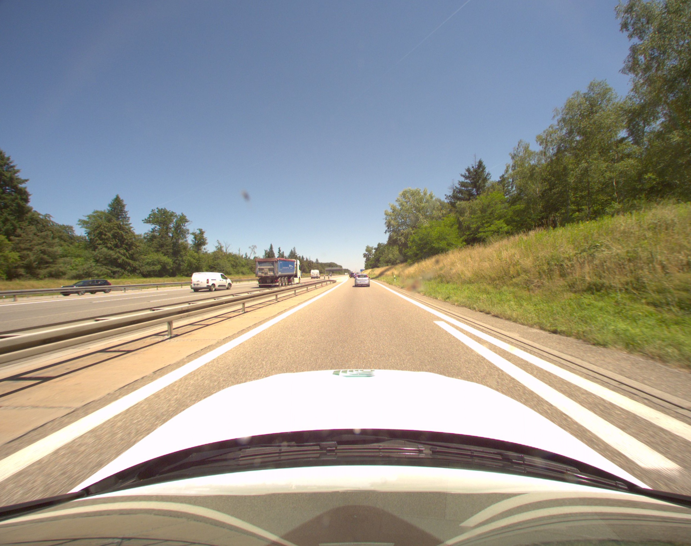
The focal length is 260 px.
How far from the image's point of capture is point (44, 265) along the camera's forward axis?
5153 cm

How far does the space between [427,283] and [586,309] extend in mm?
13297

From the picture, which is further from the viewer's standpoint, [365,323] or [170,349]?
[365,323]

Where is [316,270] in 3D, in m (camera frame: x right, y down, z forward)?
(-10.37, -0.39, 78.32)

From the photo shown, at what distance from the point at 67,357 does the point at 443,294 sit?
548 inches

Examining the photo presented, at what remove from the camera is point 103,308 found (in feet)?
40.8

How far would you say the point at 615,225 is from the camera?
8585mm

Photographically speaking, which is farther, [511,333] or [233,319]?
[233,319]

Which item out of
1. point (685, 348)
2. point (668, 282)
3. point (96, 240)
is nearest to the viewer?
point (685, 348)

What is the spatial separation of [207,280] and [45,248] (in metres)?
56.3

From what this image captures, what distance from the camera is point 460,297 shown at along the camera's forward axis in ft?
39.3

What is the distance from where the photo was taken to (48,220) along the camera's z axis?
63040 millimetres

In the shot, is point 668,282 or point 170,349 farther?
point 668,282

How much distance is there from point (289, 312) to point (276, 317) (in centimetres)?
112

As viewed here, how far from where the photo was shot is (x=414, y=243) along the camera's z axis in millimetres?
44835

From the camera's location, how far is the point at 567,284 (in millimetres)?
8172

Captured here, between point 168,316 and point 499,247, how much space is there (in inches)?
661

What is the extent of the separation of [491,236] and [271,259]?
78.3 feet

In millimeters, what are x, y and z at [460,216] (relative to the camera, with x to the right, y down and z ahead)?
(15306, -7565, 35891)

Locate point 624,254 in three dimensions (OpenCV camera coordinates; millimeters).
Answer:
(7613, -474, 7174)

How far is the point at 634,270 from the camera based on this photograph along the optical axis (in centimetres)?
654

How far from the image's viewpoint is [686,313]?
16.1ft

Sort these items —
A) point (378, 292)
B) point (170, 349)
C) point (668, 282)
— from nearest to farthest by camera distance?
point (170, 349)
point (668, 282)
point (378, 292)
